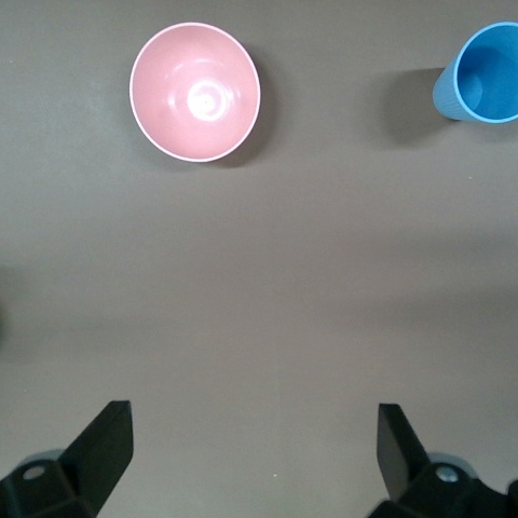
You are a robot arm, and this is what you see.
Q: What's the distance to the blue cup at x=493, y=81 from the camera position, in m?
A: I'd say 0.440 m.
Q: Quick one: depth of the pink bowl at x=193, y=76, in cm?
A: Looks like 45.9 cm.
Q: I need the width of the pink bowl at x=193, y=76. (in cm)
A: Somewhere near 13.4 cm.
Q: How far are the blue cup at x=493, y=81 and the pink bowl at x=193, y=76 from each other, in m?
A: ~0.324 m
